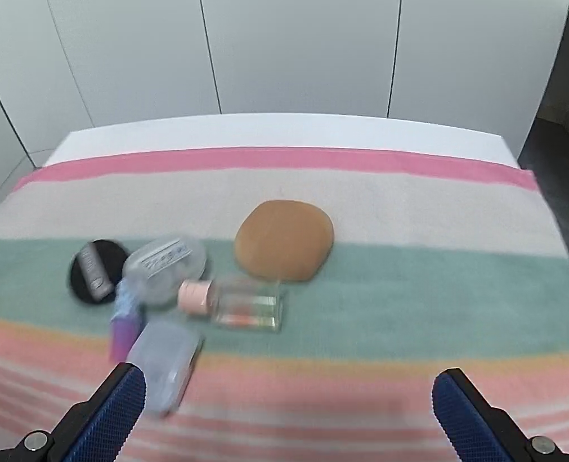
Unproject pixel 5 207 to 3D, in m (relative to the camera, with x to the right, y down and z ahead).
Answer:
(-0.321, -0.038, 0.305)

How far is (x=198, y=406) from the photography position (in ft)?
0.564

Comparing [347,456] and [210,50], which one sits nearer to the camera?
[347,456]

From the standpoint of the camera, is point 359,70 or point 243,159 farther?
point 359,70

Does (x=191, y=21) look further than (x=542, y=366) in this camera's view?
Yes

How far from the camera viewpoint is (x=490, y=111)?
0.795 metres

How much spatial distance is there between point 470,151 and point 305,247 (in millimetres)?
218

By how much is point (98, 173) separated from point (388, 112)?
0.771 meters

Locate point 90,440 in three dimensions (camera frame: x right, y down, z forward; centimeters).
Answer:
(-4.9, 5.1, 6.5)

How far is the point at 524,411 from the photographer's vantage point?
0.151 metres

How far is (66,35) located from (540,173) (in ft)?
5.231

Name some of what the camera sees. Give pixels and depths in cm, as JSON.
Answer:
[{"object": "tan sponge", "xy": [283, 248], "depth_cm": 22.2}]

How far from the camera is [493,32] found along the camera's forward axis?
628mm

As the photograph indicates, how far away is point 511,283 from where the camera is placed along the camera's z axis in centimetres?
21.1

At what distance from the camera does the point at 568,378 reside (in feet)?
0.520

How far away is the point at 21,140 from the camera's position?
3.558ft

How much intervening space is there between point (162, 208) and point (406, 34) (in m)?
0.732

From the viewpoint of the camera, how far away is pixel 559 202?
888 millimetres
